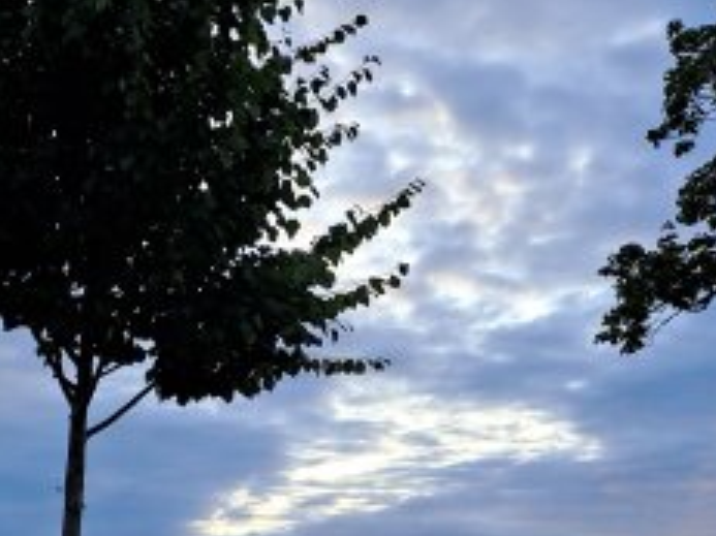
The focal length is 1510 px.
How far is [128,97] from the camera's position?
941 centimetres

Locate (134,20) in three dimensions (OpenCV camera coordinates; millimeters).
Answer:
(-1398, -1543, 9439)

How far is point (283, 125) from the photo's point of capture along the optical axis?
10.3 meters

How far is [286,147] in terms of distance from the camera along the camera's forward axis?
10238mm

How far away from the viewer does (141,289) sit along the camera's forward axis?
390 inches

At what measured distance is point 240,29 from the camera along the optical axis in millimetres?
10130

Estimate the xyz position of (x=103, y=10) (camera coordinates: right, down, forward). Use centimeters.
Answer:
(-160, -161, 949)

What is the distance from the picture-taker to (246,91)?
9.86m

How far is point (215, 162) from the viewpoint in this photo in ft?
32.0

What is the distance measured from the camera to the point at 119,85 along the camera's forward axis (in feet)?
31.0

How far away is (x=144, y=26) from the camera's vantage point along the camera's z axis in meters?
9.56

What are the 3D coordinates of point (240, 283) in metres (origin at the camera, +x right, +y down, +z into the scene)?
(-0.78, 0.10, 9.90)
